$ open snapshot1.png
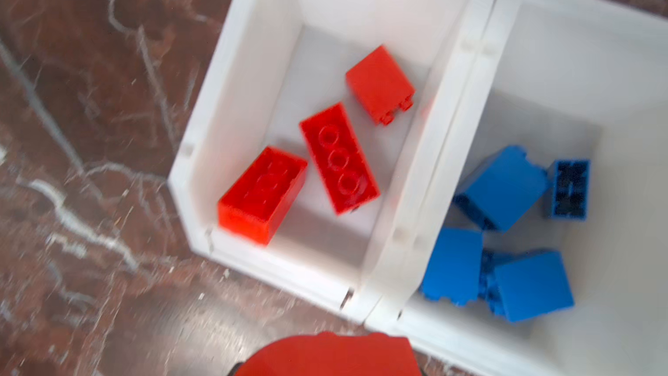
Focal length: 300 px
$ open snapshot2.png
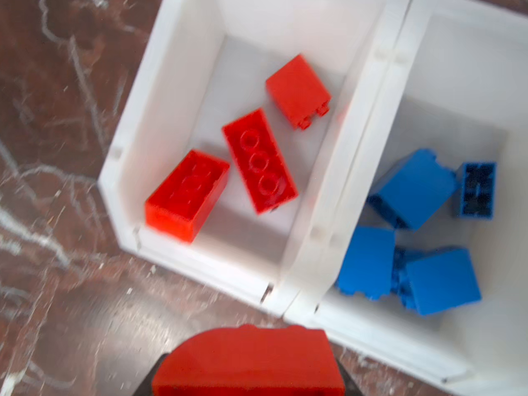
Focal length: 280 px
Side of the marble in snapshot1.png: left.
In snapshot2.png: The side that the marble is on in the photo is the left.
